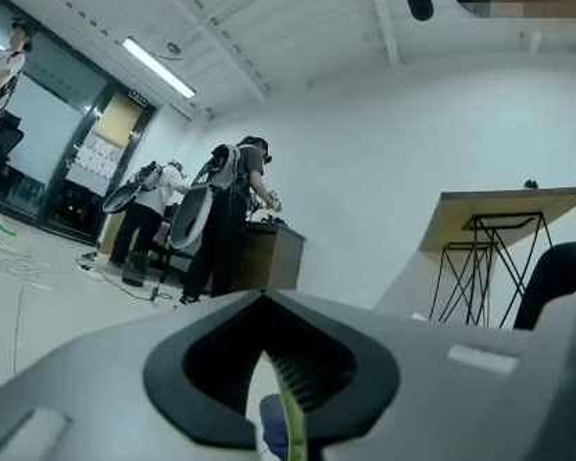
depth difference (the spot at pixel (383,125) farther than the spot at pixel (397,285)) ... 32 centimeters.
deeper of the spot at pixel (342,274) and the spot at pixel (96,224) ... The spot at pixel (96,224).
the spot at pixel (268,167) camera depth ... 230 centimeters.
